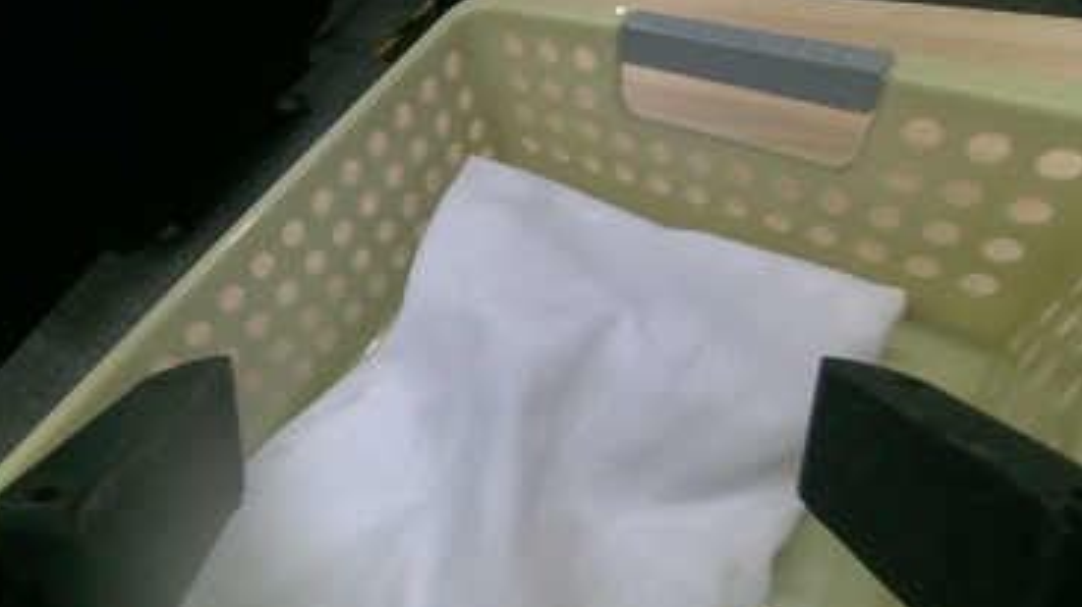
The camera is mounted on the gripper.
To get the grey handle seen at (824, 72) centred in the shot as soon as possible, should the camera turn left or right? right
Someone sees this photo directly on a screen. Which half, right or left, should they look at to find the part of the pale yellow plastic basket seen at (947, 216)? right
